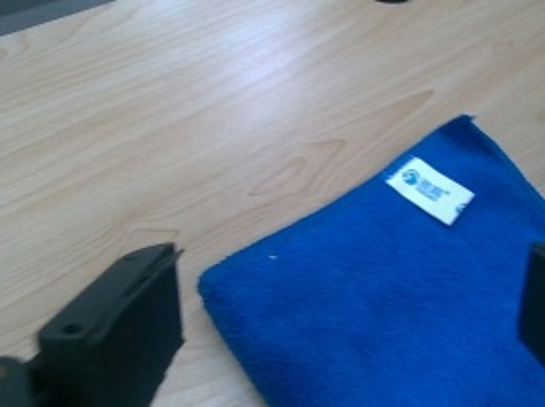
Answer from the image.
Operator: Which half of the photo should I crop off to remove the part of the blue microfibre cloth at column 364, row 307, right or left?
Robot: right
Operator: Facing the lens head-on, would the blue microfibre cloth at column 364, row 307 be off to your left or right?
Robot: left
